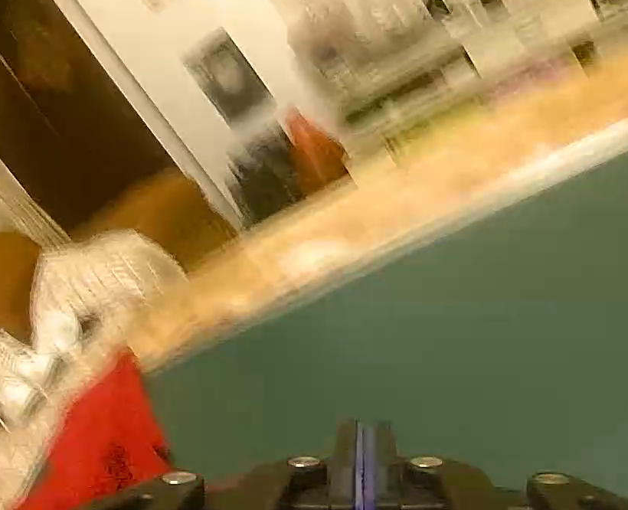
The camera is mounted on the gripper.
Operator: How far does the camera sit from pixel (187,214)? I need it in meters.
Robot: I'd say 1.746 meters.
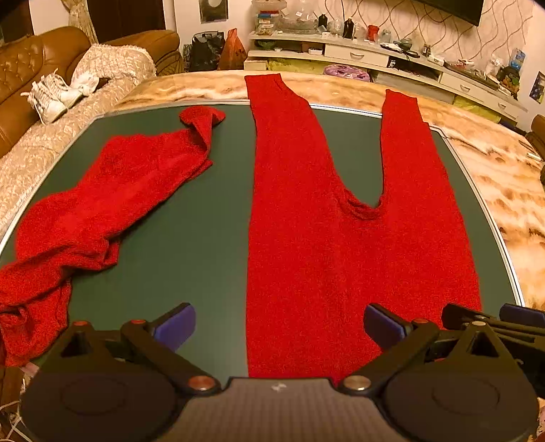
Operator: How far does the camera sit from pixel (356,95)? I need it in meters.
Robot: I'd say 0.637 meters.
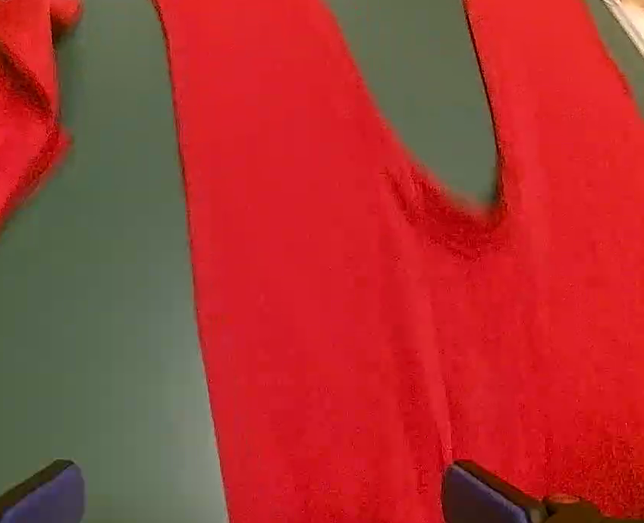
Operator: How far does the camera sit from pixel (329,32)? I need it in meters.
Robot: I'd say 0.386 meters.
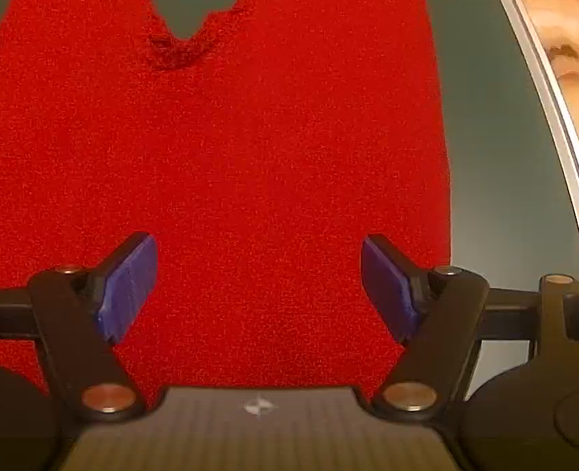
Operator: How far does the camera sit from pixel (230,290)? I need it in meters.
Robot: I'd say 0.259 meters.
